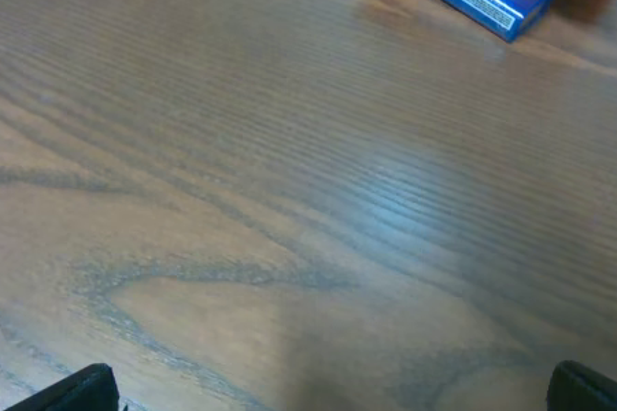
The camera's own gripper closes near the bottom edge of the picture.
Question: Where does the blue snack packet sit, left or right, with respect to the gripper? Format: JSON
Answer: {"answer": "right"}

Question: Give the up/down error between the gripper's forward axis and the blue snack packet, measured in the wrist camera view. In inches, please. Roughly is fine. Format: JSON Count down as positive.
Answer: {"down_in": -3}

Question: what's the forward distance to the blue snack packet from the fingertips along the approach axis
In inches, please. Roughly is fine. Format: JSON
Answer: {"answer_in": 9}

